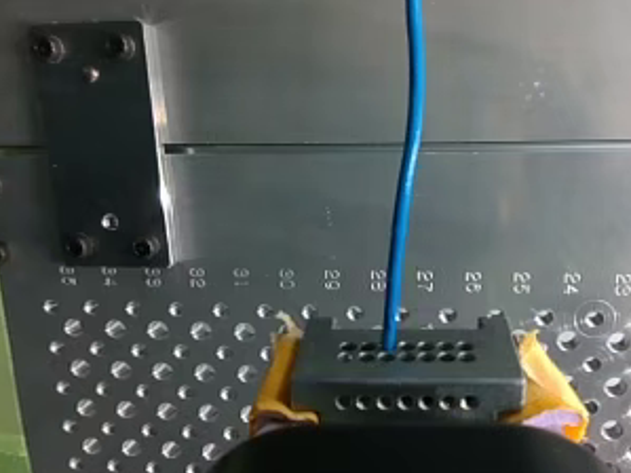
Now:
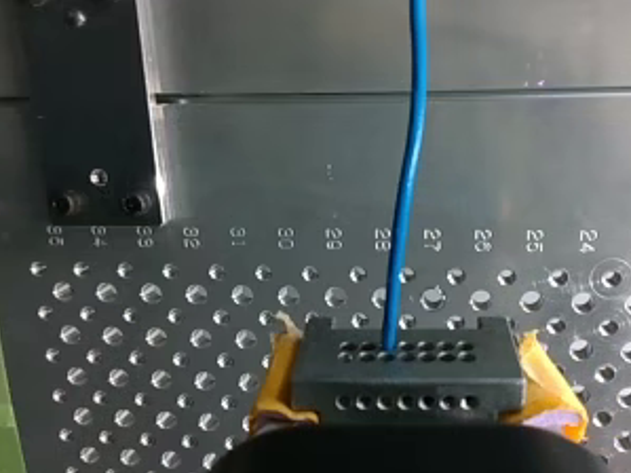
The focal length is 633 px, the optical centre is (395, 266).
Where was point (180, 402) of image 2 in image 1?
[185, 433]
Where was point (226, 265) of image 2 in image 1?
[230, 303]
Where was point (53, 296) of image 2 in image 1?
[65, 332]
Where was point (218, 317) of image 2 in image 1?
[221, 353]
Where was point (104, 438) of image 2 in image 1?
[112, 466]
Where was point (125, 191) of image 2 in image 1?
[135, 235]
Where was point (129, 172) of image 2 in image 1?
[139, 217]
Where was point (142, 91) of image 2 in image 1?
[151, 141]
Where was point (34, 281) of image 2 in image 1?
[47, 318]
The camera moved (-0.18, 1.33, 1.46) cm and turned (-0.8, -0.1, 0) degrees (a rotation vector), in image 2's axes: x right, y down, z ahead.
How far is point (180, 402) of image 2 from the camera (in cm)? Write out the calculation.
Match in image 1: (185, 433)
Lens distortion: small
Corrected for the turn = (185, 433) rotated by (0.8, 0.1, 0) degrees = (187, 423)
Shift in y = 423 - 402 = 21 px
Pixels from centre = 423 - 266 = 157 px
Depth = (focal length × move down - pixels from centre × move ahead) / shift = (633 × 1.33 - 157 × 1.46) / 21 = (841.89 - 229.22) / 21 = 612.67 / 21 = 29.2 cm
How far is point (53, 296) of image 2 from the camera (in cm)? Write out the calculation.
Match in image 1: (65, 332)
Lens distortion: small
Corrected for the turn = (65, 332) rotated by (0.8, 0.1, 0) degrees = (67, 323)
Shift in y = 323 - 296 = 27 px
Pixels from centre = 323 - 266 = 57 px
Depth = (focal length × move down - pixels from centre × move ahead) / shift = (633 × 1.33 - 57 × 1.46) / 27 = (841.89 - 83.22) / 27 = 758.67 / 27 = 28.1 cm
